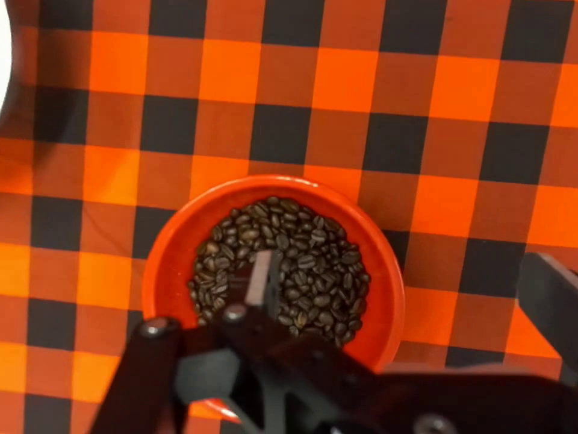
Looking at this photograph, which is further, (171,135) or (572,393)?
(171,135)

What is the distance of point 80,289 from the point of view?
355 mm

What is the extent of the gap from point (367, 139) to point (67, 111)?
0.221 meters

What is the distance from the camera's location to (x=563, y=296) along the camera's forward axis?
5.13 inches

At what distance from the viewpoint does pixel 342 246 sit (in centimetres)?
30.9

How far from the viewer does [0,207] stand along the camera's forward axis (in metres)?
0.354

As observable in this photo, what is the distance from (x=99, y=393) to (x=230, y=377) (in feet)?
0.994

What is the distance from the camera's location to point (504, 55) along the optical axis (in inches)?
11.45

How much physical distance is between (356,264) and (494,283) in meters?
0.101

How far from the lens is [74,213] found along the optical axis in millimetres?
347

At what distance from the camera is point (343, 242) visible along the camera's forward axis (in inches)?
12.16

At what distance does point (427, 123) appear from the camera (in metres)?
0.303

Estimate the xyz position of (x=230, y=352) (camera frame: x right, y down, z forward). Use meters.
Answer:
(-0.014, 0.034, 0.111)

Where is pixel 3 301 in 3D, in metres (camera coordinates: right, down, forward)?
(-0.227, 0.067, 0.365)

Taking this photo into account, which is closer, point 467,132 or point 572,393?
point 572,393

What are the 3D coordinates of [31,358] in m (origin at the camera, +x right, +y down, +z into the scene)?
(-0.207, 0.115, 0.369)

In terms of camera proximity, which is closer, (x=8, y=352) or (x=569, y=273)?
(x=569, y=273)

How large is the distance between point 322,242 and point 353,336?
2.93 inches

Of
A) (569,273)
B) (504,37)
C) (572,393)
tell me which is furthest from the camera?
(504,37)

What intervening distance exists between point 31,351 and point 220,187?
0.230 metres

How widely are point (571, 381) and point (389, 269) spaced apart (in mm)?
178

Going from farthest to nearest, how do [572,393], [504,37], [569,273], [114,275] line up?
1. [114,275]
2. [504,37]
3. [569,273]
4. [572,393]

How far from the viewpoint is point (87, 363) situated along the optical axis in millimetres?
363
